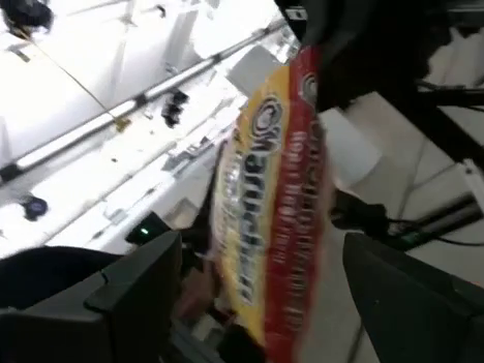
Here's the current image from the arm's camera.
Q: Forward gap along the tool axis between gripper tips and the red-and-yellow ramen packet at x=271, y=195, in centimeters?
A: Roughly 3.6 centimeters
